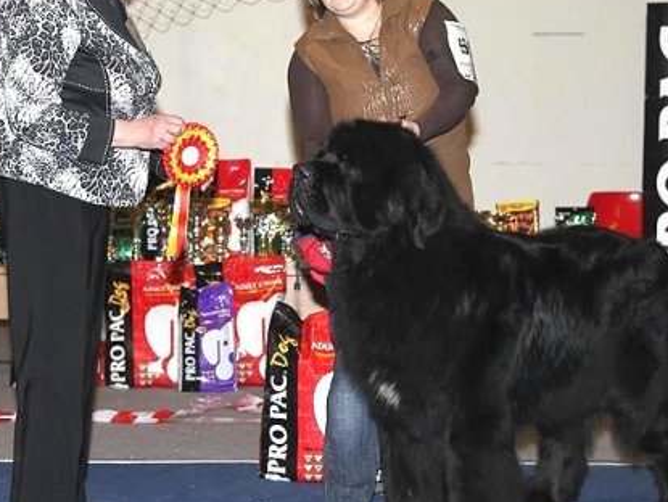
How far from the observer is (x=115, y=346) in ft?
20.5

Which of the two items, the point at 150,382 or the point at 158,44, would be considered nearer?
the point at 150,382

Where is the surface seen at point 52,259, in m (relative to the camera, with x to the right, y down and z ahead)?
(-0.70, 0.02, 3.39)

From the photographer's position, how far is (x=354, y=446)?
12.4 feet

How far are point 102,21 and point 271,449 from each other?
1.67 m

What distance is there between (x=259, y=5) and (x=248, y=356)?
2.70 metres

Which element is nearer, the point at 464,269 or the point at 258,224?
the point at 464,269

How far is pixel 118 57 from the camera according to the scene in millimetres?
3441

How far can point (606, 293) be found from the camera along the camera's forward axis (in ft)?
12.0

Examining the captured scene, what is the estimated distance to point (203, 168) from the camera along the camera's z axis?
367 centimetres

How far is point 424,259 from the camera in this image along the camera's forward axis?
3.32 metres

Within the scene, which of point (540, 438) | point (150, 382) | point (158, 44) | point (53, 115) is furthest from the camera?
point (158, 44)

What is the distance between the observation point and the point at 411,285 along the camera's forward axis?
10.9 feet

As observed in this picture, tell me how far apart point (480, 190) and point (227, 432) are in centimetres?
341

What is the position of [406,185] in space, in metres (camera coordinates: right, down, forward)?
(0.17, -0.16, 3.25)

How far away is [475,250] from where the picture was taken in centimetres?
340

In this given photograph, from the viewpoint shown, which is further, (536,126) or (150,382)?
(536,126)

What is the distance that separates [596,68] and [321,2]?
4.80m

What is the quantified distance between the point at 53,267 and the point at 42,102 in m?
0.41

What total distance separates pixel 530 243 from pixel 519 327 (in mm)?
261

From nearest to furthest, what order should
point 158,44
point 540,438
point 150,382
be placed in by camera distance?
point 540,438 < point 150,382 < point 158,44

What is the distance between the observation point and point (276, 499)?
167 inches

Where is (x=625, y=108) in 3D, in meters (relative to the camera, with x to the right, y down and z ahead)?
(1.78, -0.87, 8.26)
